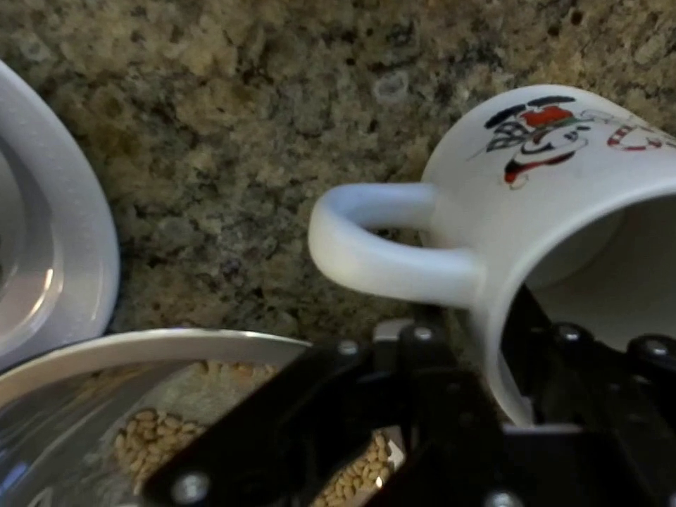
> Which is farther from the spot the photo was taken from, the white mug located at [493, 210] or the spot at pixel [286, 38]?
spot at pixel [286, 38]
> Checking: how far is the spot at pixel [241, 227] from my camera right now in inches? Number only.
8.7
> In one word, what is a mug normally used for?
Drinking
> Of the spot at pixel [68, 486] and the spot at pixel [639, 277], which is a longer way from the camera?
spot at pixel [68, 486]
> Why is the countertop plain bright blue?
The countertop isn't plain blue; it is speckled in brown, tan and dark tones.
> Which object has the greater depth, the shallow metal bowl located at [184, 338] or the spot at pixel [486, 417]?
shallow metal bowl located at [184, 338]
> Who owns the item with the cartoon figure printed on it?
Can't tell from the photo.
